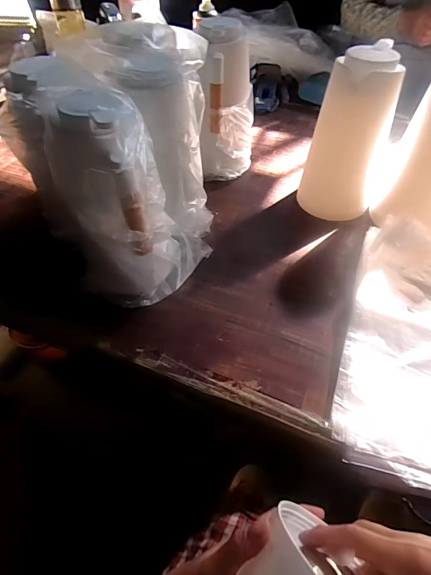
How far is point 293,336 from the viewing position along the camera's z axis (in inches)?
18.94

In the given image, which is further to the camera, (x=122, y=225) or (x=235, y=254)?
(x=235, y=254)

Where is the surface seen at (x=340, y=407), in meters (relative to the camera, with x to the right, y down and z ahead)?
(0.143, 0.137, 0.407)

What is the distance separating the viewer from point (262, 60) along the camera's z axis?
1.035 metres

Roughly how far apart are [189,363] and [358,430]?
208 millimetres

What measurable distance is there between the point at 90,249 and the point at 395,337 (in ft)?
1.375

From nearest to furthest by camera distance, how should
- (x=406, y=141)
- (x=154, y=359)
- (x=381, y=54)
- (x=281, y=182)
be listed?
(x=154, y=359) → (x=381, y=54) → (x=406, y=141) → (x=281, y=182)

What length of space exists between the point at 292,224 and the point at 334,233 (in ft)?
0.243

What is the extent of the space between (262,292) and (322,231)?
0.613 ft

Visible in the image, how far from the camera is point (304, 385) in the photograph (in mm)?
433

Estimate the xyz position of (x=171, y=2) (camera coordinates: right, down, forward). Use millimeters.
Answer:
(-246, -1591, 1991)

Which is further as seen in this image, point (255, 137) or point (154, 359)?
point (255, 137)

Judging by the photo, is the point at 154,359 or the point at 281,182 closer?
the point at 154,359

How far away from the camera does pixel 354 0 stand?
1163 millimetres

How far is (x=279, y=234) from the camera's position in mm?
627

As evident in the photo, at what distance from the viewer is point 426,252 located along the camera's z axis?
56.5cm

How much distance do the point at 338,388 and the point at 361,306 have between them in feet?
0.391

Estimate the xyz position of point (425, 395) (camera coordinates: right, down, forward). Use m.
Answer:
(0.245, 0.127, 0.417)

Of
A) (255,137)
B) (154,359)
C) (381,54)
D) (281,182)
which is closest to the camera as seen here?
(154,359)

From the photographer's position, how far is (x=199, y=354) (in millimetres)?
463

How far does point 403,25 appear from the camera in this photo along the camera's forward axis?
3.625ft

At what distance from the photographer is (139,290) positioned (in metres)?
0.505

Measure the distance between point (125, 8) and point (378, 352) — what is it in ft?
2.962
